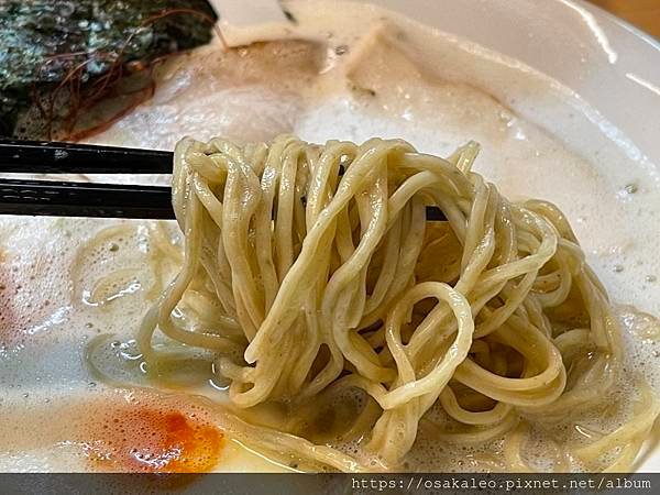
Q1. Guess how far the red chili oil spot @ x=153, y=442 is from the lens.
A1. 19.8 cm

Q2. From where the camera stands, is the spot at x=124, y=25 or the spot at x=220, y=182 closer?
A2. the spot at x=220, y=182

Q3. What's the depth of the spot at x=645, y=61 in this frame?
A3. 22.8 cm

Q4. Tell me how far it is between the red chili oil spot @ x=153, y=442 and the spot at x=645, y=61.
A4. 10.8 cm

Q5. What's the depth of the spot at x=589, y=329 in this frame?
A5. 20.1 cm

